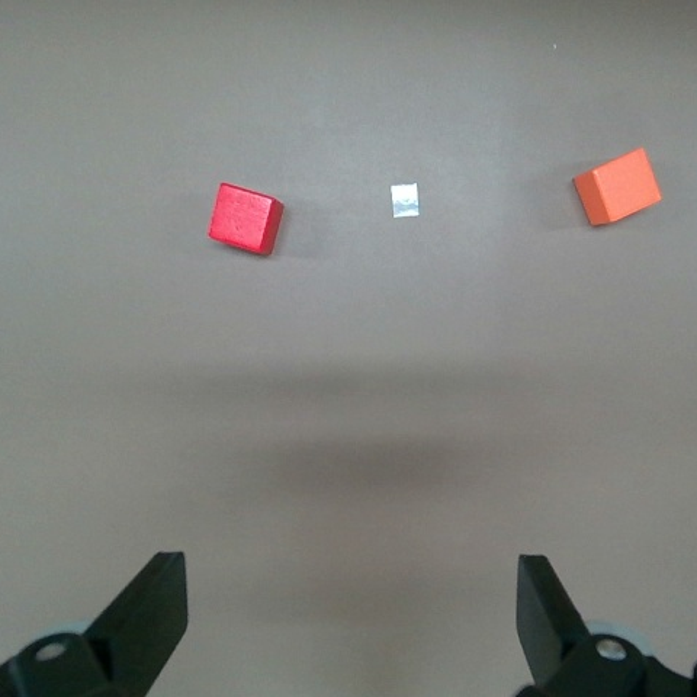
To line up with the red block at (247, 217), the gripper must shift left.
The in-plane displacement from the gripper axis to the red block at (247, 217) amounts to 0.113m left and 0.153m up.
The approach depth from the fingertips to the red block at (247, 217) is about 0.337m.
